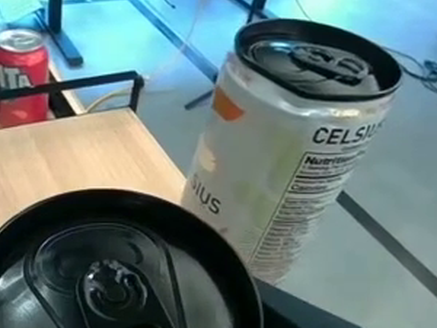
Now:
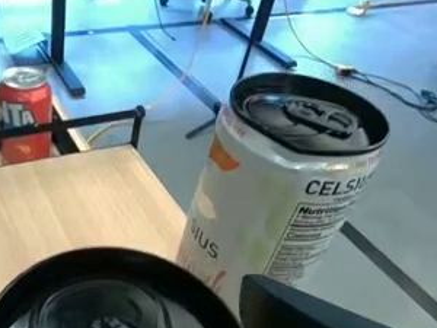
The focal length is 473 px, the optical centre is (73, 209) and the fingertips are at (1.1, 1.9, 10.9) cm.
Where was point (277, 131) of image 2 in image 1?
[284, 76]
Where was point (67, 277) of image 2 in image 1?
[63, 221]
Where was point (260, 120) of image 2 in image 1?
[266, 65]
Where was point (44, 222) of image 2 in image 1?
[41, 184]
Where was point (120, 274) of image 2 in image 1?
[119, 218]
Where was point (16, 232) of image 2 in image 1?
[12, 195]
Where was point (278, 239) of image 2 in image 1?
[283, 192]
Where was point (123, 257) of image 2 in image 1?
[122, 199]
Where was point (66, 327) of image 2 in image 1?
[63, 270]
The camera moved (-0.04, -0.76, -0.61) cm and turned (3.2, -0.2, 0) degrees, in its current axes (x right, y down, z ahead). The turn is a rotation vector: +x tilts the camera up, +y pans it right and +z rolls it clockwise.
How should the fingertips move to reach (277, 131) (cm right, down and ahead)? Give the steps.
Match in image 1: (284, 76)
Lens distortion: small
Corrected for the turn = (284, 76) rotated by (-3.2, 0.2, 0) degrees = (283, 104)
Parallax in y = 104 − 131 = -27 px
Pixels from centre = 104 − 209 = -105 px
Depth = (focal length × move down − pixels from centre × move ahead) ÷ parallax = (473 × (-0.76) − (-105) × (-0.61)) ÷ (-27) = (-359.48 − 64.05) ÷ (-27) = -423.53 ÷ (-27) = 15.7 cm
Right of the camera = (x − centre x) × depth ÷ focal length = (277 − 73) × 15.7 ÷ 473 = 6.8 cm
Down from the camera = (y − centre y) × depth ÷ focal length = (131 − 209) × 15.7 ÷ 473 = -2.6 cm
From the fingertips = (right, down, depth) − fingertips = (6.8, -2.6, 15.7) − (1.1, 1.9, 10.9) = (5.7, -4.5, 4.8) cm
Between the fingers? no
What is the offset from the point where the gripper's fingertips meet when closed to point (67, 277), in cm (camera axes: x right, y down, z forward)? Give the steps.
Match in image 1: (63, 221)
Lens distortion: small
Corrected for the turn = (63, 221) rotated by (-3.2, 0.2, 0) degrees = (65, 247)
Parallax in y = 247 − 277 = -30 px
Pixels from centre = 247 − 209 = 38 px
Depth = (focal length × move down − pixels from centre × move ahead) ÷ parallax = (473 × (-0.76) − 38 × (-0.61)) ÷ (-30) = (-359.48 − (-23.18)) ÷ (-30) = -336.3 ÷ (-30) = 11.2 cm
Right of the camera = (x − centre x) × depth ÷ focal length = (67 − 73) × 11.2 ÷ 473 = -0.1 cm
Down from the camera = (y − centre y) × depth ÷ focal length = (277 − 209) × 11.2 ÷ 473 = 1.6 cm
From the fingertips = (right, down, depth) − fingertips = (-0.1, 1.6, 11.2) − (1.1, 1.9, 10.9) = (-1.2, -0.3, 0.3) cm
Between the fingers? yes
